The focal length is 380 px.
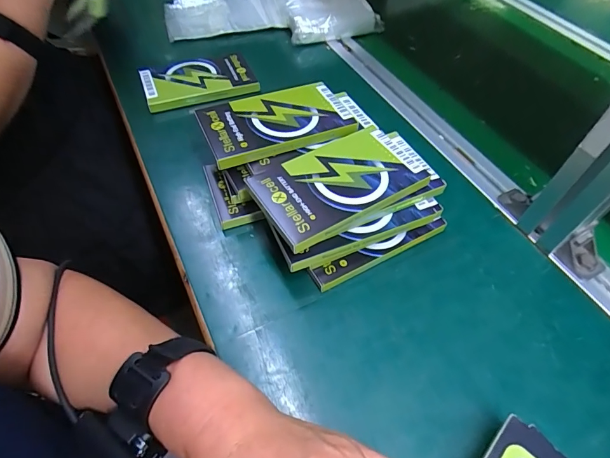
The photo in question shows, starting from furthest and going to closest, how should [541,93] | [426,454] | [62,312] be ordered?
[541,93], [62,312], [426,454]

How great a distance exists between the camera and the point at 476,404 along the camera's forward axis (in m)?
0.272

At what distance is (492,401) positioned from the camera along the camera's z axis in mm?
273

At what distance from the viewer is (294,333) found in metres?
0.302

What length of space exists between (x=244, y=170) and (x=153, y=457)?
23.1 cm

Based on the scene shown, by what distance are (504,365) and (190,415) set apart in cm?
22.6

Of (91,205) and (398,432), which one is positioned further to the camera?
(91,205)

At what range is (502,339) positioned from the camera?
0.300 meters

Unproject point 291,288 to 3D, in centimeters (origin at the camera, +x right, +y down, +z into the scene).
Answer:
(-1.2, 5.1, 32.6)

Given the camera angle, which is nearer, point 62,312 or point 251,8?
point 62,312

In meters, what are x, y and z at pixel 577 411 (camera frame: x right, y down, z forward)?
(0.192, 0.128, 0.271)

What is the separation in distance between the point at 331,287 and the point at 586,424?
0.659 ft

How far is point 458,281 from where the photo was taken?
33.2 centimetres

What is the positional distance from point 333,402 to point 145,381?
0.129m

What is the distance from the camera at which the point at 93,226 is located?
2.027 ft

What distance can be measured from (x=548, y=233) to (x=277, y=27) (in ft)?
1.504

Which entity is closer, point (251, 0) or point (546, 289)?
point (546, 289)

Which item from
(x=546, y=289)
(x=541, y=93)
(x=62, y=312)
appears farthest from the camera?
(x=541, y=93)

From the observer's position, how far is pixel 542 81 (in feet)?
1.908

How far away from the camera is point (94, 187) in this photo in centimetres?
61.2

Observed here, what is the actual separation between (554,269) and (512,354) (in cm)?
9.8

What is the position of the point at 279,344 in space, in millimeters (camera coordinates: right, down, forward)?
(-20, 89, 296)

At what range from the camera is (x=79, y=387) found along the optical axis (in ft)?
0.893
